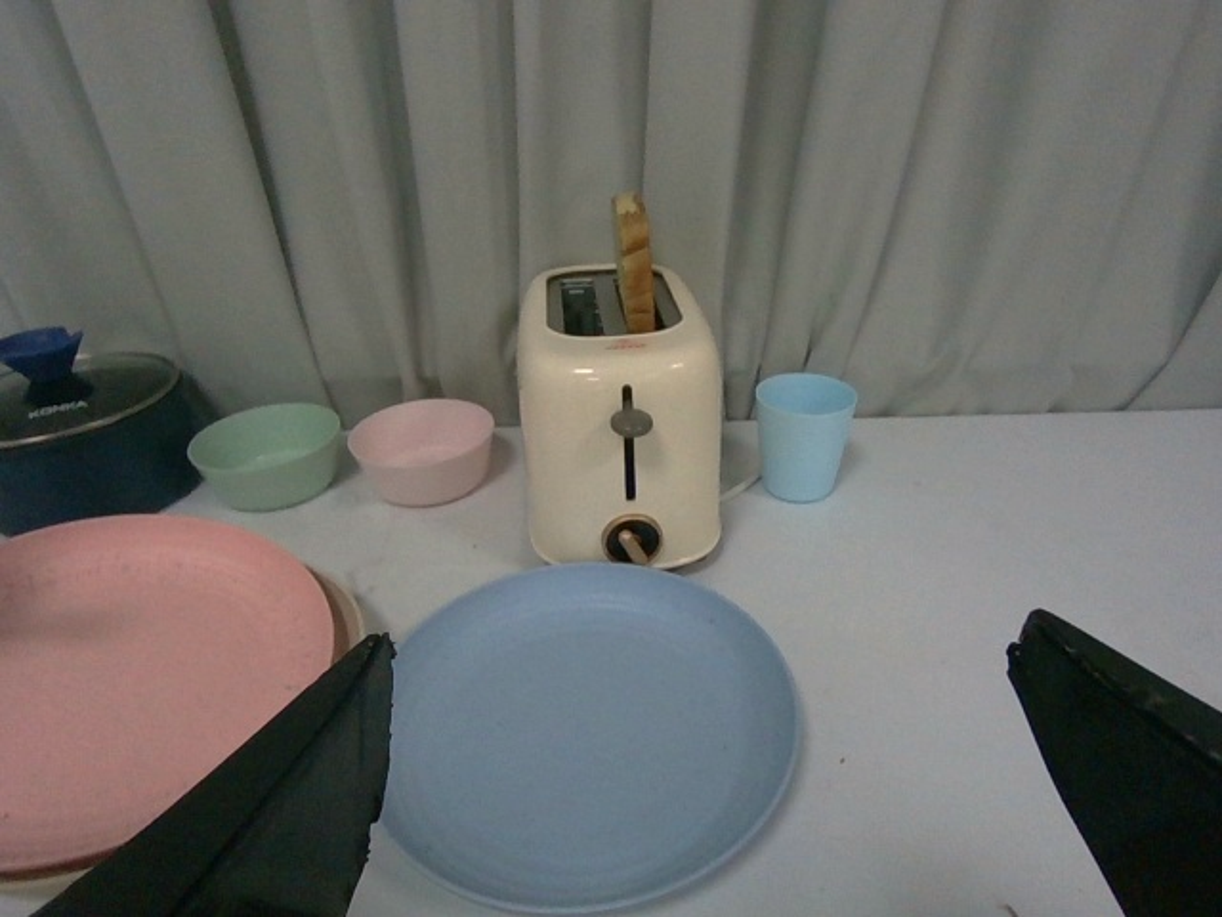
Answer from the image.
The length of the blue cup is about 10.7 cm.
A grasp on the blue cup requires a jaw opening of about 6.6 cm.
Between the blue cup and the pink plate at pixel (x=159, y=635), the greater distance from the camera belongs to the blue cup.
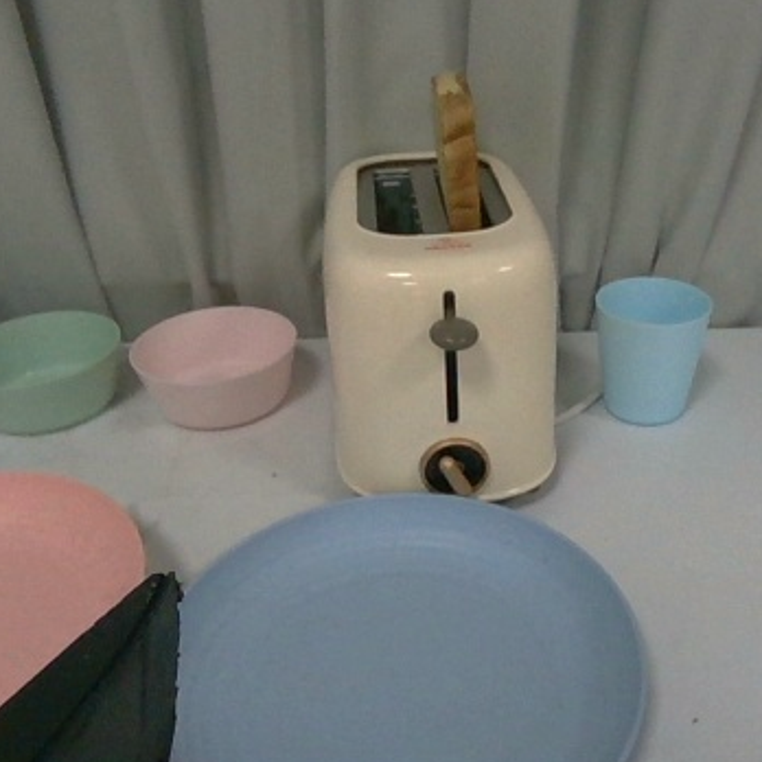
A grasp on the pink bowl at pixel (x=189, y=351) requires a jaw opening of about 11.3 cm.
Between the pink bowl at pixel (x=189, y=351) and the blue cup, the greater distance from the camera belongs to the pink bowl.
